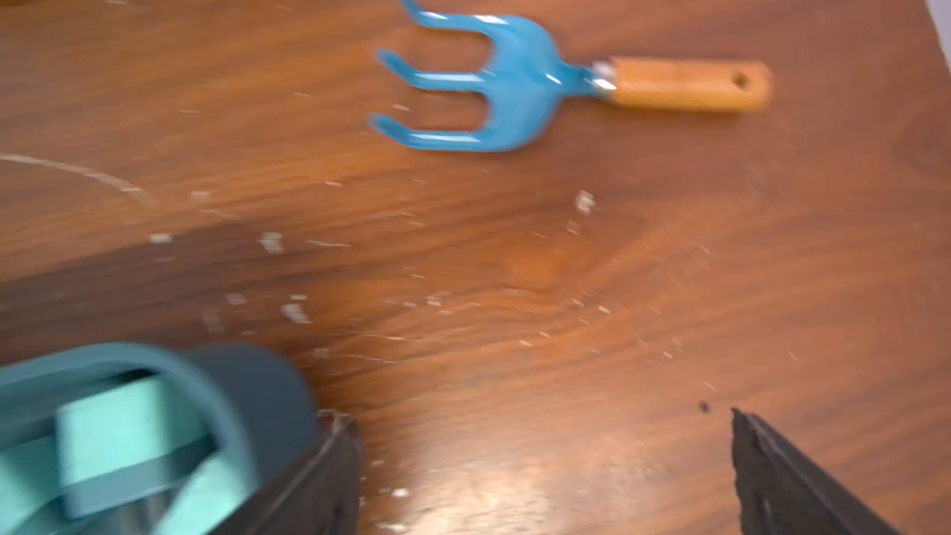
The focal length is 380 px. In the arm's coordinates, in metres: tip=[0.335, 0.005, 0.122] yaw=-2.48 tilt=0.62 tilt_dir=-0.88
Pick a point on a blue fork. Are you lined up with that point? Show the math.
Blue fork: pixel (504, 77)
Where the gripper would land if lowered vertically: (535, 360)
Error right in the image ~ -0.018 m
Error up in the image ~ 0.143 m
Image right, in the arm's axes = (cos(yaw), sin(yaw)) = (cos(-2.48), sin(-2.48)) = (-0.789, -0.614)
Image up, in the arm's axes = (-sin(yaw), cos(yaw)) = (0.614, -0.789)
Move = error right * image right + error up * image up = -0.018 * (-0.789, -0.614) + 0.143 * (0.614, -0.789) = (0.102, -0.102) m
Target = tip + move = (0.335, 0.005) + (0.102, -0.102) = (0.437, -0.097) m
Distance to move = sqrt(0.102**2 + (-0.102)**2) = 0.144 m
Lined up (within 0.02 m)? 0.144 >= 0.02, so no
